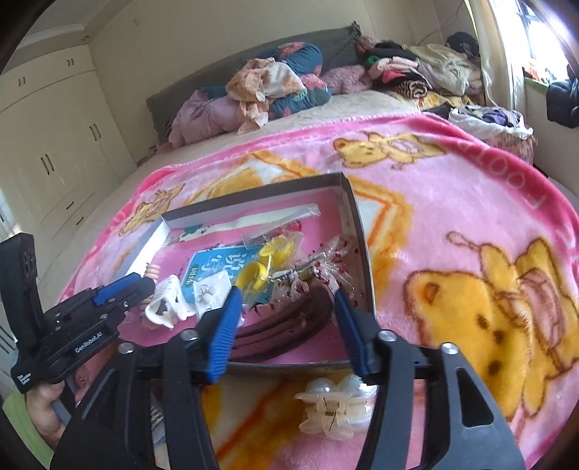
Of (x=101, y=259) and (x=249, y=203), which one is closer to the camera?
(x=249, y=203)

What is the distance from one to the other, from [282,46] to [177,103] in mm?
1226

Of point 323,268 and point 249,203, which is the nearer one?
point 323,268

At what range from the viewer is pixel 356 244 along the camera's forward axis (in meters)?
0.187

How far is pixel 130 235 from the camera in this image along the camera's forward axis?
1.357 feet

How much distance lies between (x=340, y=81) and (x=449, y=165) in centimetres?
131.1

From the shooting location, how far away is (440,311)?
0.426ft

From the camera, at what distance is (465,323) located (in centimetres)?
11.4

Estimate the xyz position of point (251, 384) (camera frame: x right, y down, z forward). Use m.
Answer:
(-0.027, 0.110, 0.138)

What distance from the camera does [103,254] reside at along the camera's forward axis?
39.8 cm

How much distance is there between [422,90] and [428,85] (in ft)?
0.269

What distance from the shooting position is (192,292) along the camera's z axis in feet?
0.736

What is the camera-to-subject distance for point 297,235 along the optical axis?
206mm

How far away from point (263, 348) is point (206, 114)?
1.310 m

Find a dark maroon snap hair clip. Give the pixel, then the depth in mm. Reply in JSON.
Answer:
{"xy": [282, 329], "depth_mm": 155}

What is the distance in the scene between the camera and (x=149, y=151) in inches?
87.53

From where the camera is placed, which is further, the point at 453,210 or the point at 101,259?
the point at 101,259

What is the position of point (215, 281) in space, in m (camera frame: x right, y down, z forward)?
(-0.069, 0.042, 0.203)
